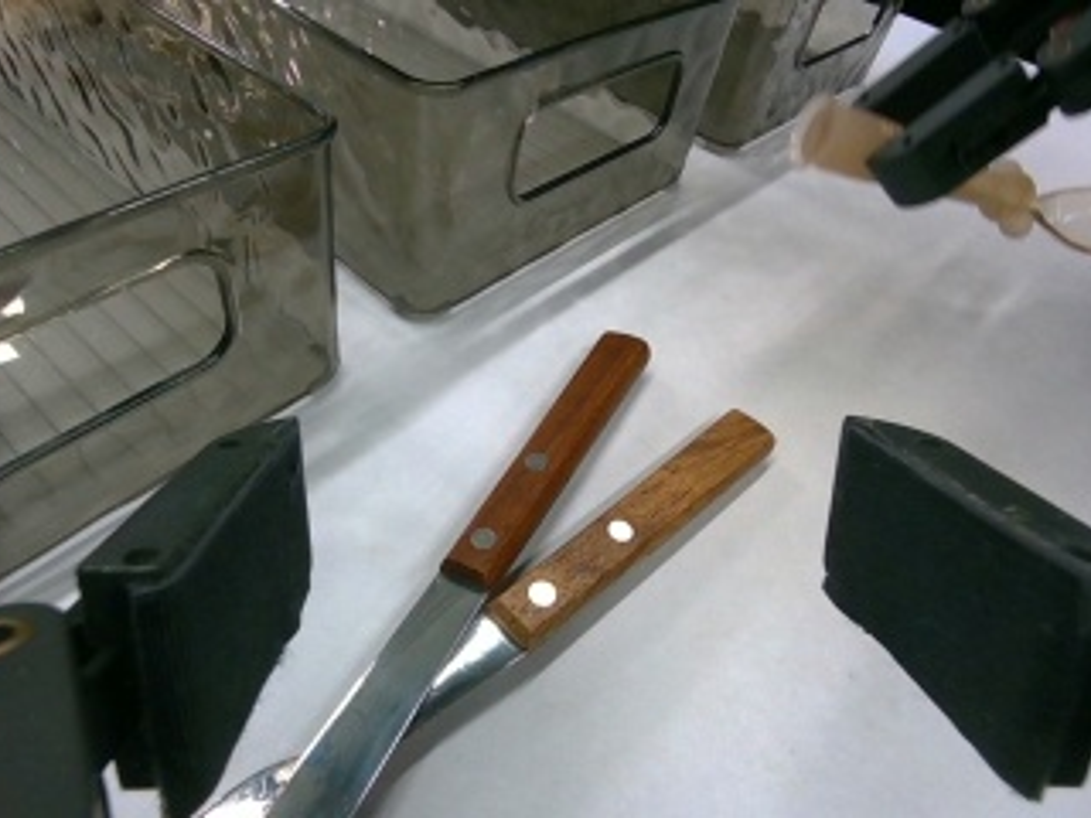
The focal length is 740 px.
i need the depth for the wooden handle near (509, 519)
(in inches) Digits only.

6.8

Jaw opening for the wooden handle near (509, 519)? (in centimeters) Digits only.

1.4

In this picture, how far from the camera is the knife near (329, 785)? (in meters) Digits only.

0.135

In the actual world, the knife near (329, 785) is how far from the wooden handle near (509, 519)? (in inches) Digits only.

2.6

